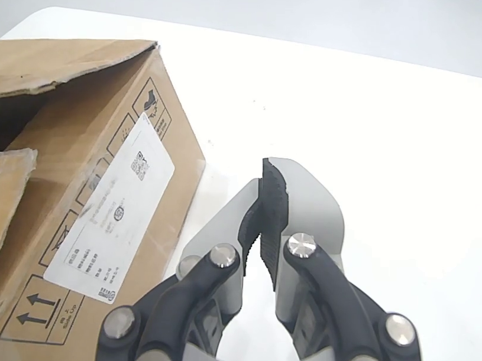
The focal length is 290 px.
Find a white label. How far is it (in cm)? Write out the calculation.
Pixel: (111, 211)
Opposite edges: (76, 293), (157, 131)
Span in the image = sqrt((157 - 76)^2 + (293 - 131)^2) = 181 px
Physical span: about 12.3 cm
Distance = focal length * physical span / span in the image = 290 * 12.3 / 181 = 19.7 cm
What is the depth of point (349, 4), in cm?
157.8
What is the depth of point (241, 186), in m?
0.334
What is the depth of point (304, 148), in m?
0.355
